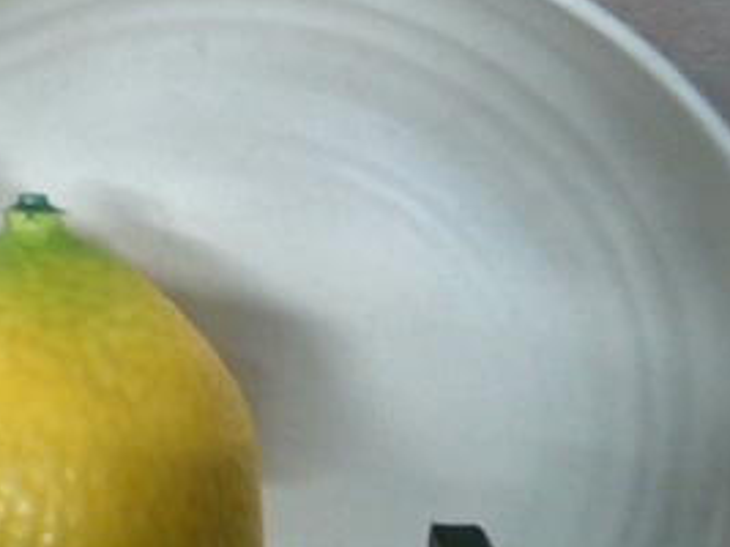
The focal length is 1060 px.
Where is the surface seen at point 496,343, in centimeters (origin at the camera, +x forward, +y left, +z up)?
(18.8, -2.1, -1.1)

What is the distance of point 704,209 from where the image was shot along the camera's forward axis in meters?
0.172

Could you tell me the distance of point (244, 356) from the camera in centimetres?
18.1

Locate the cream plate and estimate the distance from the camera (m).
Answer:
(613, 192), 0.174 m

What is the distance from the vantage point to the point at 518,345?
0.617 ft

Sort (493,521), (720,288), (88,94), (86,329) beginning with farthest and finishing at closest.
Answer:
(493,521)
(720,288)
(88,94)
(86,329)

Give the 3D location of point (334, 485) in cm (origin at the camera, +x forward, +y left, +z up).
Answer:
(19.2, 0.6, -3.7)

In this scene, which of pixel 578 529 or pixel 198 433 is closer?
pixel 198 433

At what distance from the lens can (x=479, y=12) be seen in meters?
0.156

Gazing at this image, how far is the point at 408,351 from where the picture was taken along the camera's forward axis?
0.610 ft

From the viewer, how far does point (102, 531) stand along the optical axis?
12.7 centimetres

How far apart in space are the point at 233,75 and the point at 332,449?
69 mm

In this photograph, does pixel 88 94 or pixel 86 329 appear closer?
pixel 86 329

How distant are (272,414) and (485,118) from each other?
0.203ft

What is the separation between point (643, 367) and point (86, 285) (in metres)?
0.097

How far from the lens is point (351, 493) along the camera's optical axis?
193mm

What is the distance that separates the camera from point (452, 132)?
6.69 inches

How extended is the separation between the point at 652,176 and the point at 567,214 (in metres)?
0.014
